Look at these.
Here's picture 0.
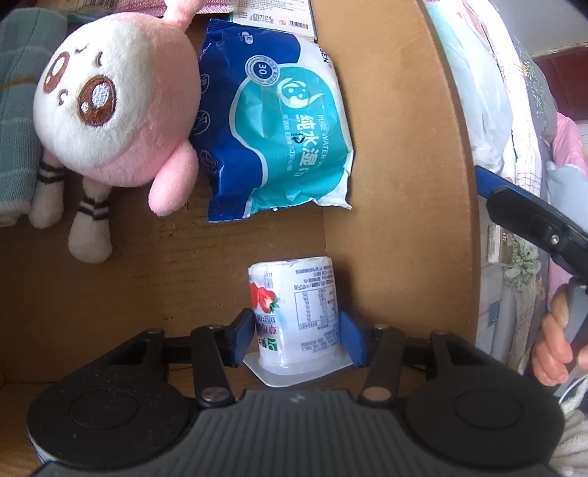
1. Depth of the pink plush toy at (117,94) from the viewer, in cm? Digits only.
8.1
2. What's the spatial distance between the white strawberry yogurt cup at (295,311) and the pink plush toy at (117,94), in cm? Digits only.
13.4
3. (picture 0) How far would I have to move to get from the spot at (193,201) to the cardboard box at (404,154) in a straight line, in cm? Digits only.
12.9
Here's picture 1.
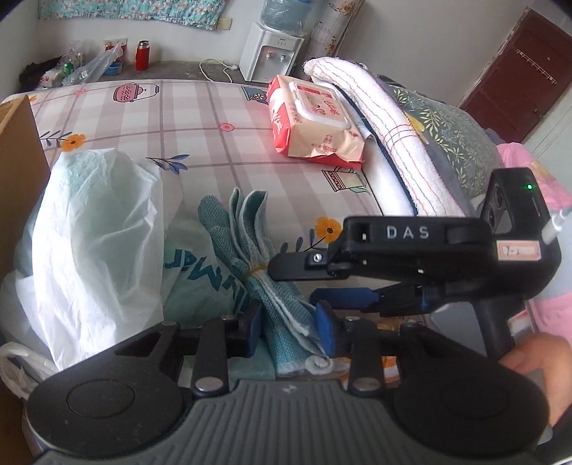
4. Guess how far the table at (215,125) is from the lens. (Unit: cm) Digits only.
33.1
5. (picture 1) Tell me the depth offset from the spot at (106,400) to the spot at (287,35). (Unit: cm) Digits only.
112.8
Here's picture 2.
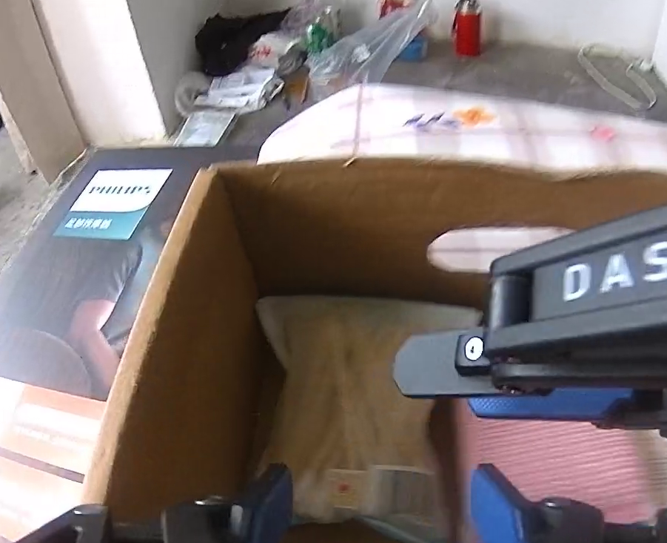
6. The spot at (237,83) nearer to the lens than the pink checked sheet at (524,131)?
no
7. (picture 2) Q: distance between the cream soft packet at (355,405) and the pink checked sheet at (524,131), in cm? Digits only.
34.3
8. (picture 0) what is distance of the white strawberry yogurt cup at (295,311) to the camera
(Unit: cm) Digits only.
14.2
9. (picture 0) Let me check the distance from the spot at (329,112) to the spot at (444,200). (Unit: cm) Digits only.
8.7
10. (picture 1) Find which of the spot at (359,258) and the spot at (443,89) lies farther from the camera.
spot at (443,89)
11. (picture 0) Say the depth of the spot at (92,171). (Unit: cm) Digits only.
9.9
